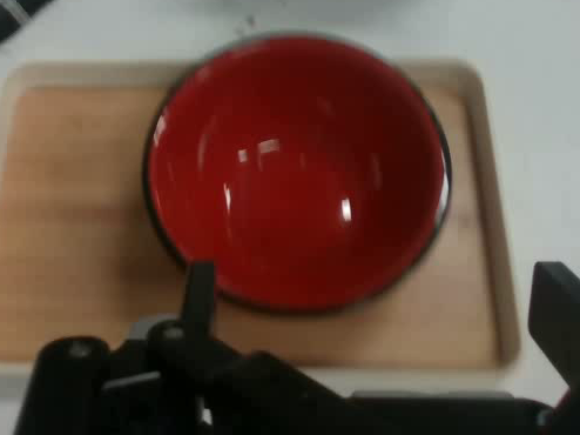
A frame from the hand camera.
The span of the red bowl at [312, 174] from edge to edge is 15.0 centimetres.
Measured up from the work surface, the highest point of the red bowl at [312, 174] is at 6.2 centimetres.
